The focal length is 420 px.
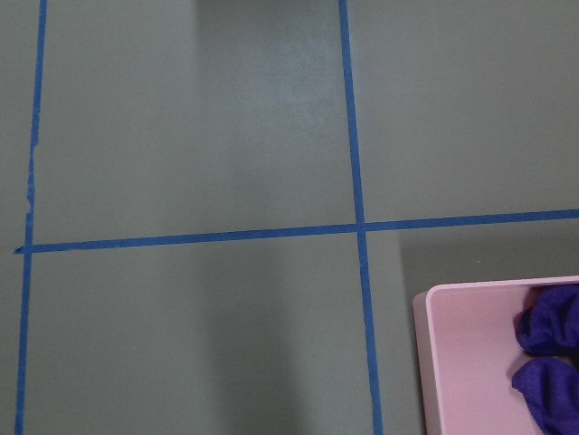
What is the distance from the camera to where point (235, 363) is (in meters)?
0.47

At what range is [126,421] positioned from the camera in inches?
18.42

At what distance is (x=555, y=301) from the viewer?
0.43 m

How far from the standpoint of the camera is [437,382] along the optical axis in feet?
1.17

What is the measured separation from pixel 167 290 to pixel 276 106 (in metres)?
0.26

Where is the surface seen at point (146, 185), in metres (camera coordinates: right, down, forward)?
(-0.177, -0.038, 0.512)

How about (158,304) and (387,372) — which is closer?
(387,372)

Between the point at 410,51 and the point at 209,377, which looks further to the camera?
the point at 410,51

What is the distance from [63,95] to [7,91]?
79 mm

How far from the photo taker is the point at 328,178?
49.6 centimetres

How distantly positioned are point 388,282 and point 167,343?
26.1 cm

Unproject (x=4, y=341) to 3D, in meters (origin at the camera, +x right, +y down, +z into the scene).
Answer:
(-0.340, 0.148, 0.494)

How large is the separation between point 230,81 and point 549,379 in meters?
0.48

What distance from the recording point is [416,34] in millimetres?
518

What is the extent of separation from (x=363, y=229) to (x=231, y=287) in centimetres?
16.7

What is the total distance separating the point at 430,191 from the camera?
1.592 feet

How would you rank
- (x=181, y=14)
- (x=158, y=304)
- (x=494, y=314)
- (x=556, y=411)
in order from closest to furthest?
(x=556, y=411) → (x=494, y=314) → (x=158, y=304) → (x=181, y=14)

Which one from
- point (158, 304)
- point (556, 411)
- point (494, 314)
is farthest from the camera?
point (158, 304)

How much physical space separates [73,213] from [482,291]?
487 millimetres

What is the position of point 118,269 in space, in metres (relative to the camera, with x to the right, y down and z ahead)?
(-0.205, 0.063, 0.498)

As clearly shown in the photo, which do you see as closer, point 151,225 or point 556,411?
point 556,411

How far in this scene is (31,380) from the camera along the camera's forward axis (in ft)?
1.59

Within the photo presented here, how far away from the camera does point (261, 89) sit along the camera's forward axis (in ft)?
1.71
